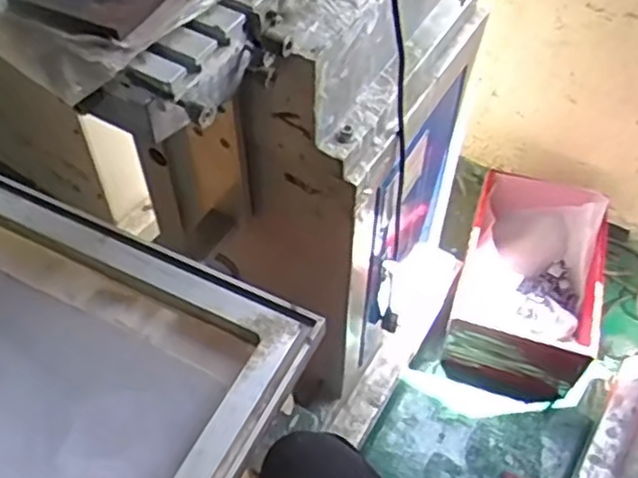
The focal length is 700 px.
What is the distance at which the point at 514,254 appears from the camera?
1371 mm

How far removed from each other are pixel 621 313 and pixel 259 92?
1.009m

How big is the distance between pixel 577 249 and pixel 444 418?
0.416 meters

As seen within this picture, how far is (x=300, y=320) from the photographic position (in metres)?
0.581

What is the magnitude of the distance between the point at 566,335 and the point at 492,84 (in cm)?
50.0

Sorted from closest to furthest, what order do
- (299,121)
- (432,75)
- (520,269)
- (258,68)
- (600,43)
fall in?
(258,68)
(299,121)
(432,75)
(600,43)
(520,269)

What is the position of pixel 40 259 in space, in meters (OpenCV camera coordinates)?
(-0.264, 0.019, 0.657)

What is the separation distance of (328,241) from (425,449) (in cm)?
56.9

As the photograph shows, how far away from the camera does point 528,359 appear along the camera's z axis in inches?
47.95

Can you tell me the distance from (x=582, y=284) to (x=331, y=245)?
0.709 m

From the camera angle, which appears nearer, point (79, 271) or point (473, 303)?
point (79, 271)

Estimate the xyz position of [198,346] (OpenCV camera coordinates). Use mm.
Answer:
(-103, 92, 594)

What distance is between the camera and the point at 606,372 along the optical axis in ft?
4.282

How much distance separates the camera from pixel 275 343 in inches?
22.37

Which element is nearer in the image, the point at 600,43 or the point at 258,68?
the point at 258,68

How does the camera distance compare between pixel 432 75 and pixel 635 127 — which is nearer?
pixel 432 75

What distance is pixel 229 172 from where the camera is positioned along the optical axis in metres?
0.768

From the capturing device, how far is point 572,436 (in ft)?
4.047

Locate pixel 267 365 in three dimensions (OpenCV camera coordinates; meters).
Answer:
(-0.041, 0.101, 0.558)

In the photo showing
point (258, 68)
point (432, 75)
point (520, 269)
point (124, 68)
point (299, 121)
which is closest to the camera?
point (124, 68)

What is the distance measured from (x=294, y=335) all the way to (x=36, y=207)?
284 millimetres

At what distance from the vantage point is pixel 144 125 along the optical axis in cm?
55.2

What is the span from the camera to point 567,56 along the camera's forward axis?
1.259 metres
